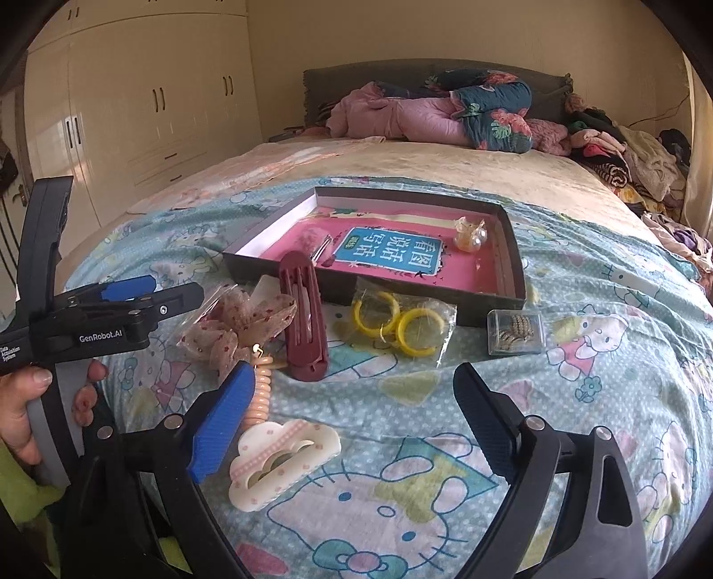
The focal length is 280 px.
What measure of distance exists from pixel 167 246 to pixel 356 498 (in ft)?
1.619

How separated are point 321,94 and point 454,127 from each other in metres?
1.445

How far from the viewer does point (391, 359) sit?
0.198 metres

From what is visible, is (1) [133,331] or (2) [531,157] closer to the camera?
(1) [133,331]

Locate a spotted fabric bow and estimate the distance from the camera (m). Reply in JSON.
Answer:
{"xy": [241, 321], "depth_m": 0.212}

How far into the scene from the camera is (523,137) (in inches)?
35.08

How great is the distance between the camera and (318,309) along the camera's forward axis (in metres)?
0.220

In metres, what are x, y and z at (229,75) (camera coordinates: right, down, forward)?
(-1.233, -2.161, 1.856)

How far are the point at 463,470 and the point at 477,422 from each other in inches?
3.04

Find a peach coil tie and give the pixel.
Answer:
(261, 392)

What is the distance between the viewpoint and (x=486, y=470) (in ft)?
0.406

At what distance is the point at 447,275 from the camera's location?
0.276 metres

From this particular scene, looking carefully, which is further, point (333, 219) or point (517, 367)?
point (333, 219)

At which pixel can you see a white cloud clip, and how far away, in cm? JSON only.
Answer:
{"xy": [281, 459], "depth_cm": 13.1}

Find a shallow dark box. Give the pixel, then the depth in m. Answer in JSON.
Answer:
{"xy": [513, 250], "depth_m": 0.254}

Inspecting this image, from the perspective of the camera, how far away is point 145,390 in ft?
0.625

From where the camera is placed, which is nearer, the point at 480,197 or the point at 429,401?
the point at 429,401

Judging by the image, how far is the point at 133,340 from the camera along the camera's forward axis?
10.5cm

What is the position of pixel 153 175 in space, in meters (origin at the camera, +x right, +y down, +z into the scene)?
(-1.618, -0.946, 1.612)

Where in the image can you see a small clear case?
[515,332]

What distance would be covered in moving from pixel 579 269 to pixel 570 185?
60.8cm

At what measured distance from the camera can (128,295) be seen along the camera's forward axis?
17.9cm
